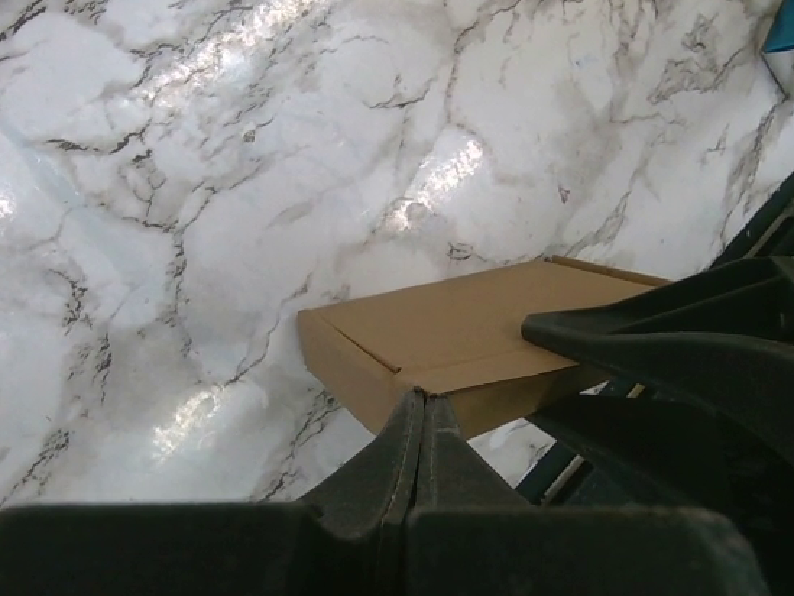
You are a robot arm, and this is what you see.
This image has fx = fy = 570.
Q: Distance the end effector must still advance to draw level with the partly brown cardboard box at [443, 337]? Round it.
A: 4 centimeters
